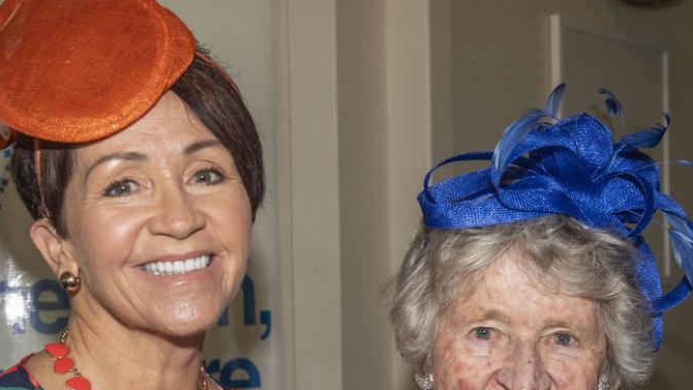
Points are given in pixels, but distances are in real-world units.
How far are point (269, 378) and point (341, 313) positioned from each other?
0.84 ft

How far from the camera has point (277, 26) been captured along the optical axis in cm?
288

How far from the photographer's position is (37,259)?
265cm

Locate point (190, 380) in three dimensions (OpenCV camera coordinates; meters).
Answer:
(-0.23, 0.27, 1.63)

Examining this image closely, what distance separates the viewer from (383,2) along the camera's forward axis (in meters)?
3.10

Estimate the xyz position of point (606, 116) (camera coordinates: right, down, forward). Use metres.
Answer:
(0.93, -0.28, 4.03)

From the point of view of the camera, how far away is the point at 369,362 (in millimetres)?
2999

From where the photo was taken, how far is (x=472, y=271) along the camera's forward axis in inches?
58.0

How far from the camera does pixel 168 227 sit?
1441 mm

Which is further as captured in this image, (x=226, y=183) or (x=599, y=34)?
(x=599, y=34)

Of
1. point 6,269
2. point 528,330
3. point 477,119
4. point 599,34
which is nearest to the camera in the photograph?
point 528,330

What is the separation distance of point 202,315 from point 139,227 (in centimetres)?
14

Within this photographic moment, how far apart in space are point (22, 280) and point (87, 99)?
1297 millimetres

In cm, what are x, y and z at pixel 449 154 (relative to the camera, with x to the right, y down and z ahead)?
(28, -11, 312)

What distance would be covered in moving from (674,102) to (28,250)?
2884mm

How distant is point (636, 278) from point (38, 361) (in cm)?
82

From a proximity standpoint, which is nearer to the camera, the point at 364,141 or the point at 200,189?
the point at 200,189

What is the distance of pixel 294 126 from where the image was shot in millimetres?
2883

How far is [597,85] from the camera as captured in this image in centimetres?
406

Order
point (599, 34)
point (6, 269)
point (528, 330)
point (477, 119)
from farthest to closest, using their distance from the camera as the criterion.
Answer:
point (599, 34) > point (477, 119) > point (6, 269) > point (528, 330)

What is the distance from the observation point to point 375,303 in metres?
3.08

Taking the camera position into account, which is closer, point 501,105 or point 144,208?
point 144,208

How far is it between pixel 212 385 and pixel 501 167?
2.06 ft
